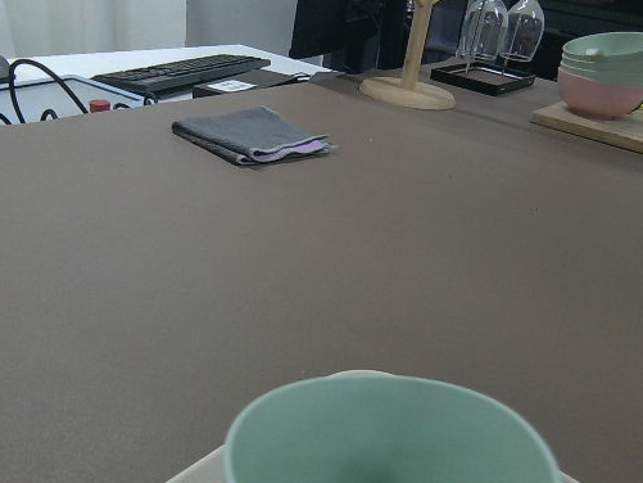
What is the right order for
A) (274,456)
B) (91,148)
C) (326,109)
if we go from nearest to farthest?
1. (274,456)
2. (91,148)
3. (326,109)

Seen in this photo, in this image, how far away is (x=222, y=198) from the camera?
487mm

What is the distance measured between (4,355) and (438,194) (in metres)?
0.389

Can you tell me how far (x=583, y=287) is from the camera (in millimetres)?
427

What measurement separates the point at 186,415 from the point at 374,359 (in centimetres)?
10.5

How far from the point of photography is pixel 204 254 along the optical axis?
0.399 metres

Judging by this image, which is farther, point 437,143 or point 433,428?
point 437,143

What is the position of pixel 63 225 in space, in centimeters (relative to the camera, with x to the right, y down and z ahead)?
(-17.6, -1.1, 41.1)

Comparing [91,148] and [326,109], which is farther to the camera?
[326,109]

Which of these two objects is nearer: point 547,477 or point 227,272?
point 547,477

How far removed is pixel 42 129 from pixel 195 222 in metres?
0.242

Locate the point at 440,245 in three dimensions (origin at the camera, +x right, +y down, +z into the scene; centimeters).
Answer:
(9.2, 0.3, 45.9)

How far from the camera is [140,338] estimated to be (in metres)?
0.313

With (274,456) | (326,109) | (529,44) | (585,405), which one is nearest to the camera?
(274,456)

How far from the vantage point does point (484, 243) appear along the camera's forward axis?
1.555 feet

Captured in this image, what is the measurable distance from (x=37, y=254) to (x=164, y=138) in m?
0.257

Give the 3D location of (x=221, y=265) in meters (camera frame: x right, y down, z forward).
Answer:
(-0.065, 0.015, 0.390)

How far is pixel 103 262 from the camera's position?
1.229 feet

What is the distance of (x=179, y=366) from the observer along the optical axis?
0.296 metres

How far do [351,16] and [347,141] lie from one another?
1.624 feet

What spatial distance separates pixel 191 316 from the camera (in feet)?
1.099

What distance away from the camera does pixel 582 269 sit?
1.496 feet

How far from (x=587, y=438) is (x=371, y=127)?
1.702 feet
